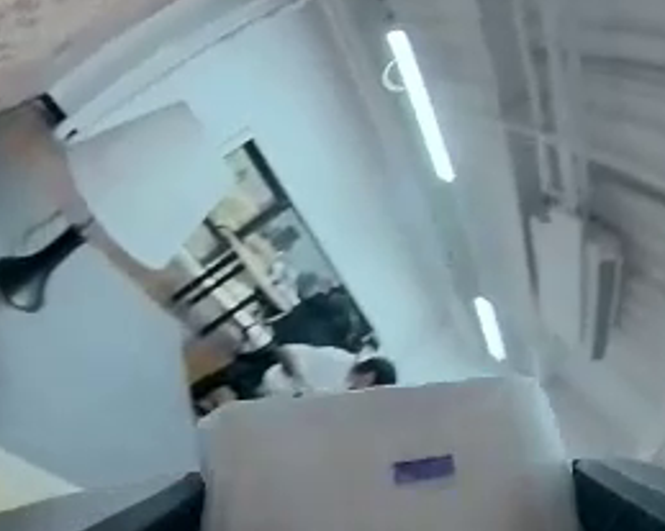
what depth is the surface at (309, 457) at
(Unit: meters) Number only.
0.086
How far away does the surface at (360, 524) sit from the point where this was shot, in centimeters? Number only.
7.6
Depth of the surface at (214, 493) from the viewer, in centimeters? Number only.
8.4
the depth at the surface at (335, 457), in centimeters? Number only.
8.5
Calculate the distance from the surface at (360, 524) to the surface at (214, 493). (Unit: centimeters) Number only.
3.5
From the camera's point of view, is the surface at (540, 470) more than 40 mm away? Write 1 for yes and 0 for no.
1
